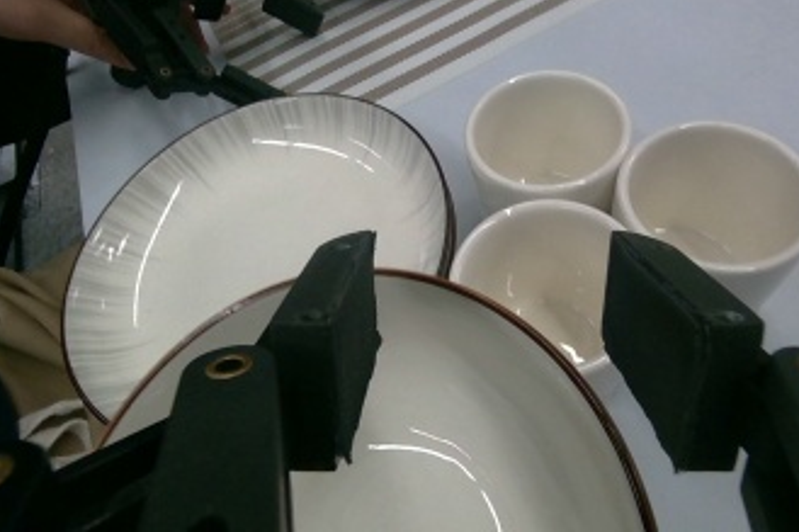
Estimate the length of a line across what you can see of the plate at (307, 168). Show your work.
Actual size ≈ 18.0 cm
Edge pixels: (65, 311), (430, 152)
Size in pixels = sqrt((430 - 65)^2 + (311 - 152)^2) = 398 px
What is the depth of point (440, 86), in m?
0.32
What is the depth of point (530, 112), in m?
0.23
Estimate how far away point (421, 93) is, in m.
0.32
